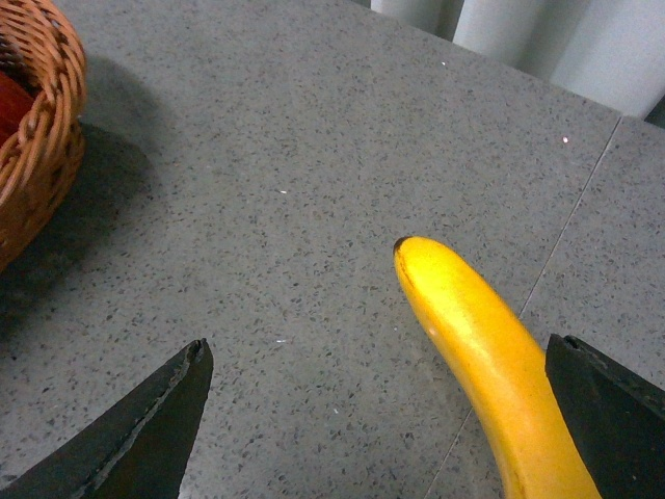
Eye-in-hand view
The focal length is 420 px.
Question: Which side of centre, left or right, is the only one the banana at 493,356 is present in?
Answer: right

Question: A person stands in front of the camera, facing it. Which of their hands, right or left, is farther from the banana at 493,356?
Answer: right

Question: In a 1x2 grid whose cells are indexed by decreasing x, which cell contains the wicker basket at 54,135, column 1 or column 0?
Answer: column 1

